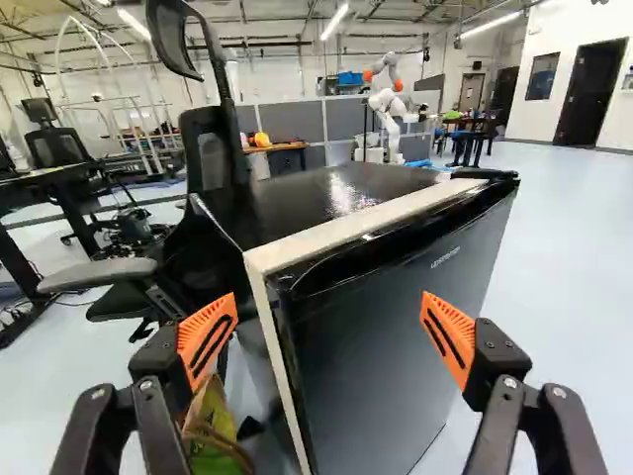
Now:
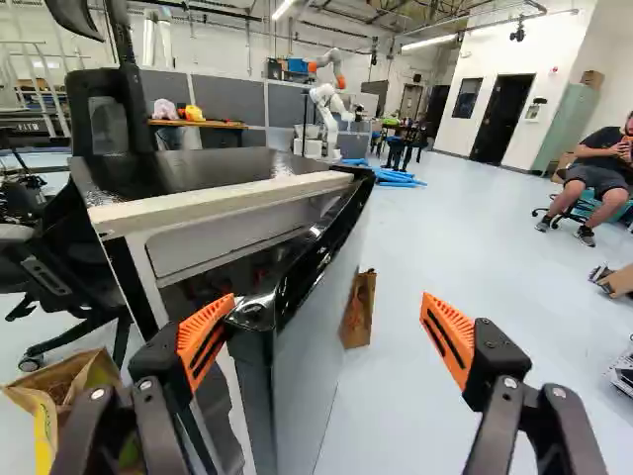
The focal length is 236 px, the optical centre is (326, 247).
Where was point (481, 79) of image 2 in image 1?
[557, 54]
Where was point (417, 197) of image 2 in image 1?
hidden
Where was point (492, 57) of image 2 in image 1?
[568, 28]
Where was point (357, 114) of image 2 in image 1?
[421, 113]
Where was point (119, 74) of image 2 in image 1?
[220, 110]
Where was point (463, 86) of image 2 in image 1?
[535, 65]
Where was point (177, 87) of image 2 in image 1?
[246, 118]
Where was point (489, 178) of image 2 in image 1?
[583, 163]
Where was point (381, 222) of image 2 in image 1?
hidden
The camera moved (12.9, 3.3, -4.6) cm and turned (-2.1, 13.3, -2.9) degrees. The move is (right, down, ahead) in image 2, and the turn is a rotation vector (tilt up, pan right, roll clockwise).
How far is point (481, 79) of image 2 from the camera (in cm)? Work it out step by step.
In image 1: (557, 54)
Lens distortion: too large to triangulate
Depth by eye ≈ 609.7 cm
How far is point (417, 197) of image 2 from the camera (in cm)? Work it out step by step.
In image 1: hidden, so can't triangulate
Depth by eye ≈ 323.4 cm
